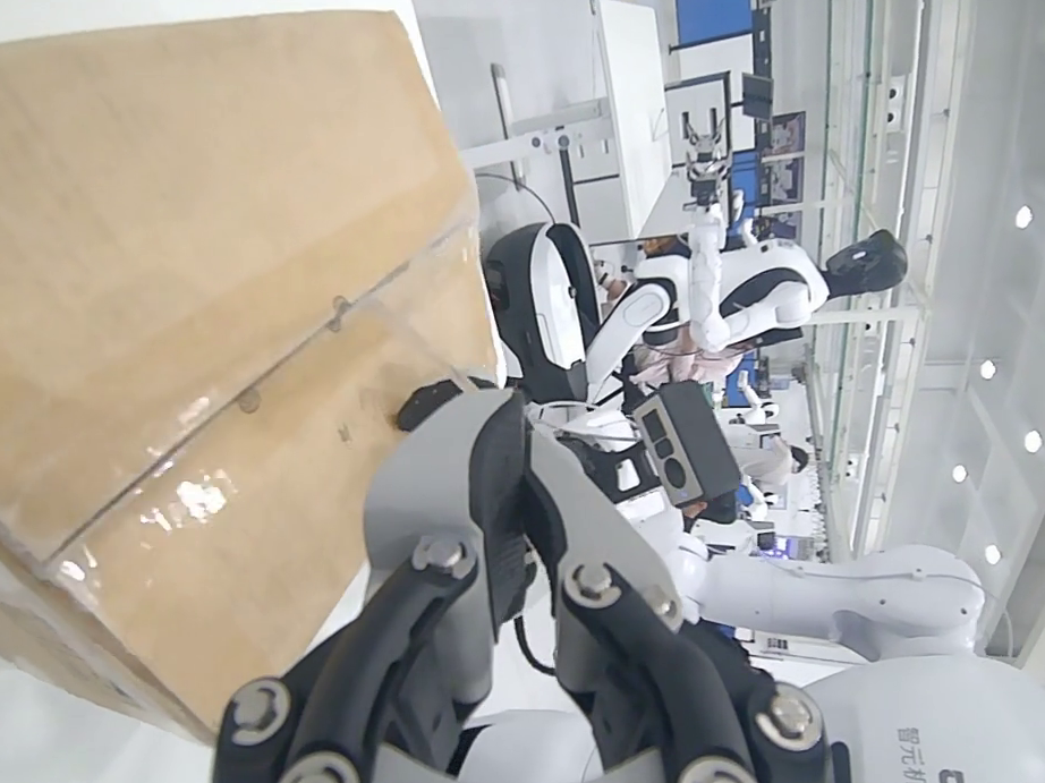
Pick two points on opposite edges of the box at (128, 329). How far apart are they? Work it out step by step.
Real size ≈ 23.9 cm
Edge pixels: (101, 33), (166, 723)
Size in pixels = √((166 - 101)² + (723 - 33)²) = 693 px
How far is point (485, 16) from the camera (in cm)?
213.1
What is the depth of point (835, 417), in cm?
607.1
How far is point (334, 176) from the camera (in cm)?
25.1
